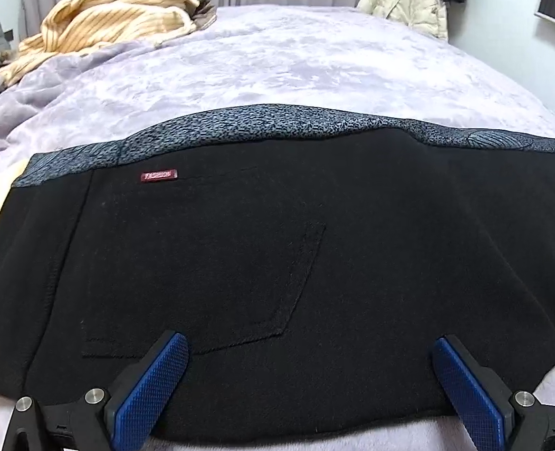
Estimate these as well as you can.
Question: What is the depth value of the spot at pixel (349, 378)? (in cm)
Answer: 9.4 cm

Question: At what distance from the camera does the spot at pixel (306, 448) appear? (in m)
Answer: 0.082 m

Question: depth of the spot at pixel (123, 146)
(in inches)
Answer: 7.2 in

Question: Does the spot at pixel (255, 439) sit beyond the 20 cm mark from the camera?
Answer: No

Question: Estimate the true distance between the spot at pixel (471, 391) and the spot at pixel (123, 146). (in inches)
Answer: 9.1 in

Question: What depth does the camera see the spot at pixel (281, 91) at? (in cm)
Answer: 30.3 cm

